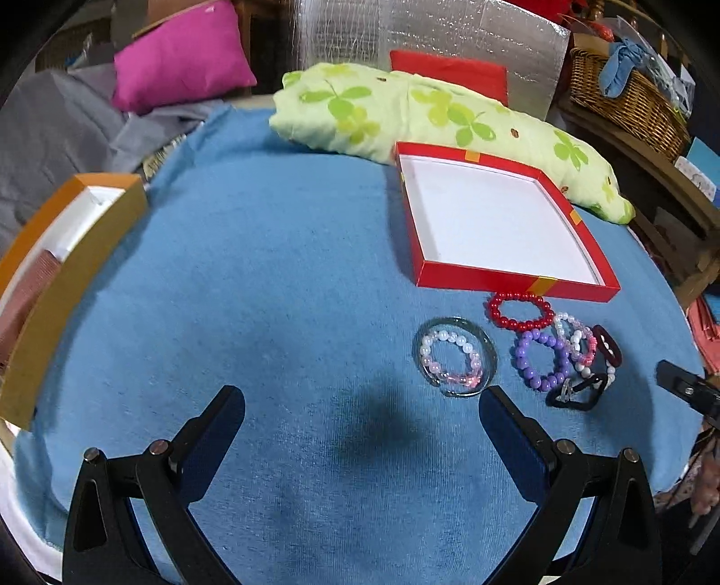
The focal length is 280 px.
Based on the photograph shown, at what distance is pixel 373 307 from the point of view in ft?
0.698

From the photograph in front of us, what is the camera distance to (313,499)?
0.132m

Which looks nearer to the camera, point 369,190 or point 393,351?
point 393,351

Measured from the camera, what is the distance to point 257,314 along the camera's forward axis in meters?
0.202

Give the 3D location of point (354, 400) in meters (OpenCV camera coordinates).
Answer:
(-0.003, 0.058, 0.168)

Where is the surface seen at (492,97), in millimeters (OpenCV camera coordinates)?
(441, -704, 640)

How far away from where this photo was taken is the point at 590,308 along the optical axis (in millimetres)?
231

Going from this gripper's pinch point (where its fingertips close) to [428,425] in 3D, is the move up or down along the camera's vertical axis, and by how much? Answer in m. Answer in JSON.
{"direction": "down", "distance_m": 0.039}

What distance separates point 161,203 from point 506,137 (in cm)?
55.7

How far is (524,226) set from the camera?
0.301 meters

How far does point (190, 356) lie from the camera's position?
17.6 centimetres

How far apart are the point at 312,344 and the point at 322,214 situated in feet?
0.519

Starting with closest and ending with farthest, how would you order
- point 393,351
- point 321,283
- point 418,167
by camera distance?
point 393,351
point 321,283
point 418,167

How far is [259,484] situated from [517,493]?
16.8 centimetres

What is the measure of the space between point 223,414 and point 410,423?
115 millimetres

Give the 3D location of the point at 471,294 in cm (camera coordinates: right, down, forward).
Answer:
(9.8, -1.2, 22.8)

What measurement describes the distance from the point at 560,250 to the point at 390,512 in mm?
345

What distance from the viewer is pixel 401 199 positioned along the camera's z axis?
1.049 ft

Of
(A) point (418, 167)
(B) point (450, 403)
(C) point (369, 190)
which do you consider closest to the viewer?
(B) point (450, 403)

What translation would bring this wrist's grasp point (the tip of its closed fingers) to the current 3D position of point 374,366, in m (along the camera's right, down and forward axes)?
(0.010, 0.004, 0.052)

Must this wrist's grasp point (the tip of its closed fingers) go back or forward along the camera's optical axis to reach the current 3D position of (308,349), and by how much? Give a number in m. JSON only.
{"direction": "forward", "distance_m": 0.056}

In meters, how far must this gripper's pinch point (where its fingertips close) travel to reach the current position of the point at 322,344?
0.066

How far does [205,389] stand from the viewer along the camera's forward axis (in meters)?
0.163

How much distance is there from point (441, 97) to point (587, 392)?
1.558ft

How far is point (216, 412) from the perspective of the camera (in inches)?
3.29

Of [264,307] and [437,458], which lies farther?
[264,307]

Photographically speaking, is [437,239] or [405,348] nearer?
[405,348]
